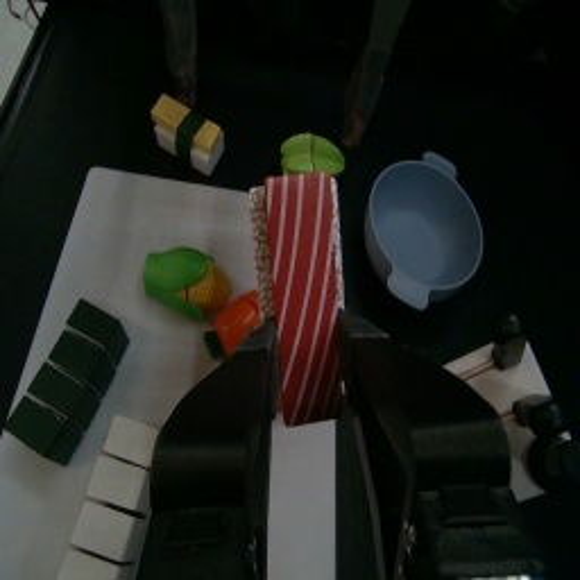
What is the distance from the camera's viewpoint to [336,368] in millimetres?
132

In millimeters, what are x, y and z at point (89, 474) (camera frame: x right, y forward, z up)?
(-163, 284, -113)

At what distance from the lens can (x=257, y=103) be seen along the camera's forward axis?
0.480 metres

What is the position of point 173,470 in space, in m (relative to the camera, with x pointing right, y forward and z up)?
(-0.024, 0.070, -0.027)

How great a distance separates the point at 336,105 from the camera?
0.501 m

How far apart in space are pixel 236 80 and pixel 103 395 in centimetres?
35.2

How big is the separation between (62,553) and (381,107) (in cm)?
52.0

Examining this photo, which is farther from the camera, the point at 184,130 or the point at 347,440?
the point at 184,130

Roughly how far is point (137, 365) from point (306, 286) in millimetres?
249

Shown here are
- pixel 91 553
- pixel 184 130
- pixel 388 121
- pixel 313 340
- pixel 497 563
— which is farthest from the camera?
pixel 388 121

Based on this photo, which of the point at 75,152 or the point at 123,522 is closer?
the point at 123,522

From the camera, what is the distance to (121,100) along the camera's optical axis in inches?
17.63

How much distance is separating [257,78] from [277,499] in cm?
41.0

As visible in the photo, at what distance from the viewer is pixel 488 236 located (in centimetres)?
44.5

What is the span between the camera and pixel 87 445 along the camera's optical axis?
0.292 meters

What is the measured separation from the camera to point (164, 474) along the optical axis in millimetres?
70

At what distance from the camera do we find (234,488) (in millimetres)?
70

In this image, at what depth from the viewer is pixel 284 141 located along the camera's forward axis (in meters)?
0.458

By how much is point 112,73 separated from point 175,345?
0.310 metres

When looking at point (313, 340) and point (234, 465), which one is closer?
point (234, 465)

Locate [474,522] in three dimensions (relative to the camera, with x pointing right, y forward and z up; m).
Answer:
(0.035, 0.068, -0.034)

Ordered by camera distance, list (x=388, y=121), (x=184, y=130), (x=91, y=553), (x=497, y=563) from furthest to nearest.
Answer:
(x=388, y=121) > (x=184, y=130) > (x=91, y=553) > (x=497, y=563)

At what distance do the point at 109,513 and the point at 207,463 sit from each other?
22.4cm
